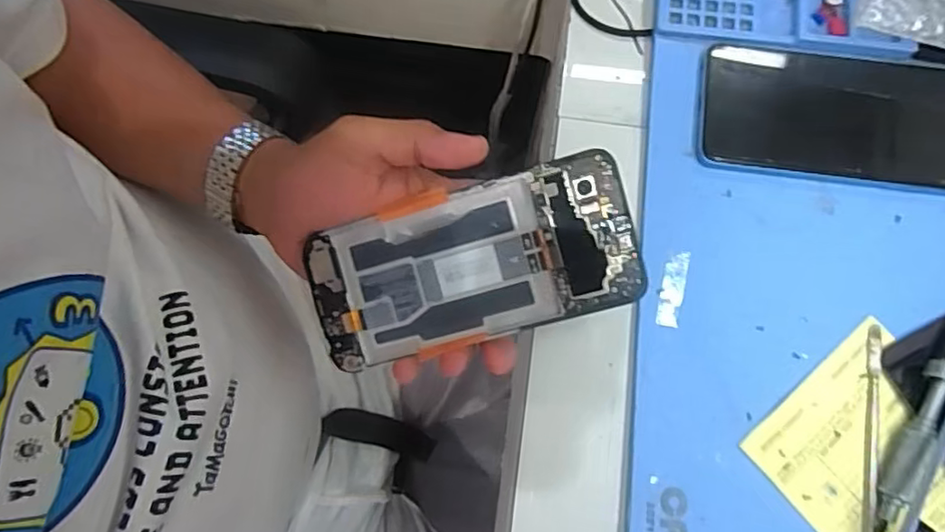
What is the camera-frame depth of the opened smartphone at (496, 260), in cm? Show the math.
Edges: (312, 301), (631, 217)
Actual span parallel to the image plane ≈ 16.8 cm
Apparent span = √((631 - 312)² + (301 - 217)²) = 330 px
Focal length ≈ 610 px
Distance from the camera = focal length · actual span / apparent span = 610 · 16.8 / 330 = 31.1 cm
